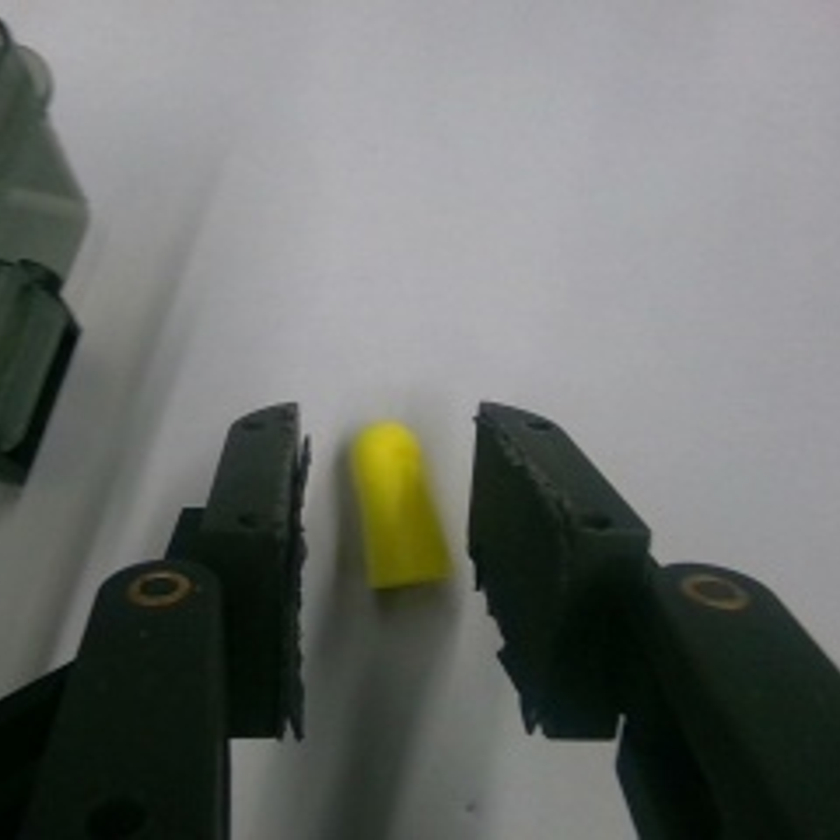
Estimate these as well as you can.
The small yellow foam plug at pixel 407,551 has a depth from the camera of 11 cm.
